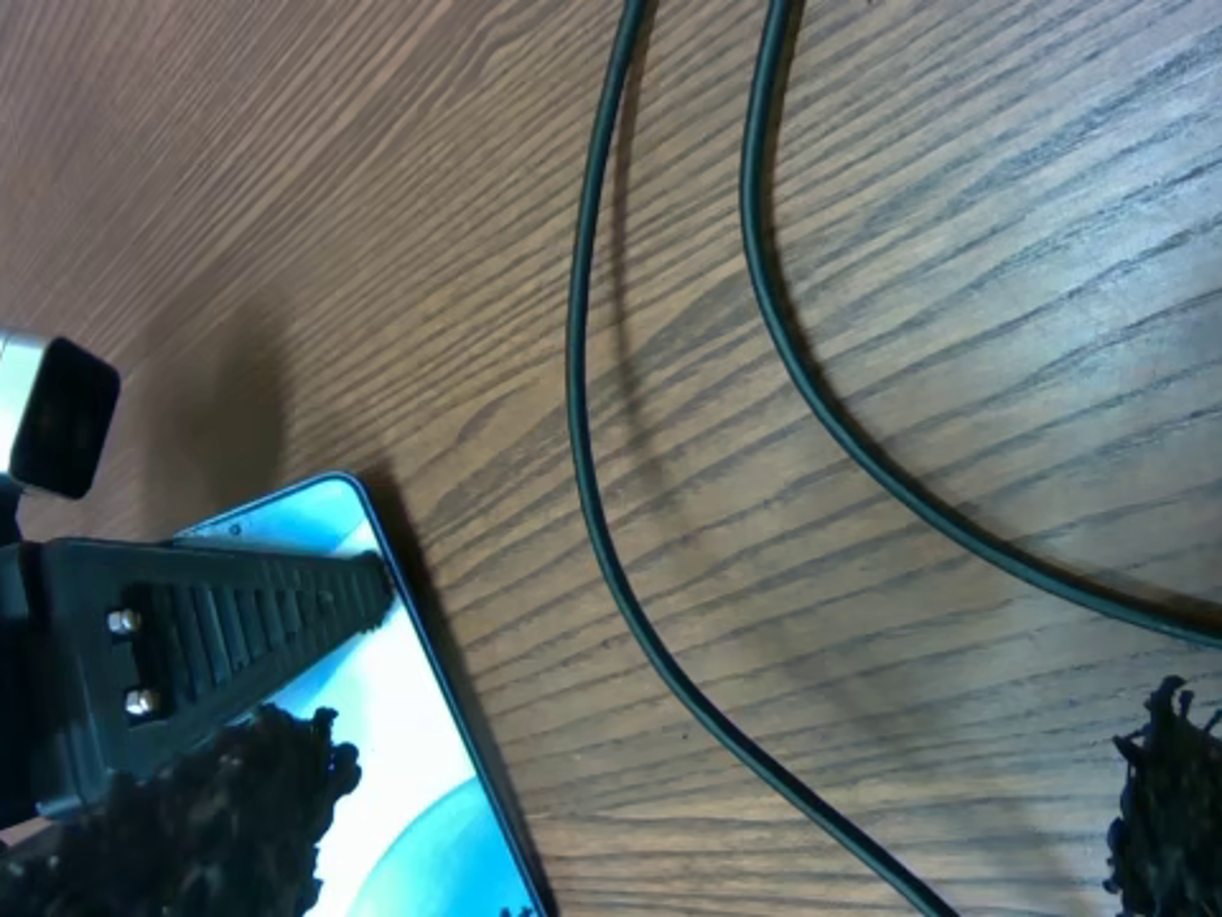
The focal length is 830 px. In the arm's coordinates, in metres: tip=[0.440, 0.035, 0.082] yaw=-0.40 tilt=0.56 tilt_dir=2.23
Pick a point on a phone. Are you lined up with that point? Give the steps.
Phone: pixel (423, 854)
Spot straight below the gripper: (948, 559)
Error right in the image ≈ -0.159 m
Error up in the image ≈ -0.118 m
Image right, in the arm's axes = (cos(yaw), sin(yaw)) = (cos(-0.40), sin(-0.40)) = (0.921, -0.389)
Image up, in the arm's axes = (-sin(yaw), cos(yaw)) = (0.389, 0.921)
Move = error right · image right + error up · image up = -0.159 · (0.921, -0.389) + (-0.118) · (0.389, 0.921) = (-0.192, -0.047) m
Target = tip + move = (0.440, 0.035) + (-0.192, -0.047) = (0.248, -0.012) m
Length of the move = √((-0.192)² + (-0.047)²) = 0.198 m
Lined up (within 0.02 m)? 0.198 ≥ 0.02, so no
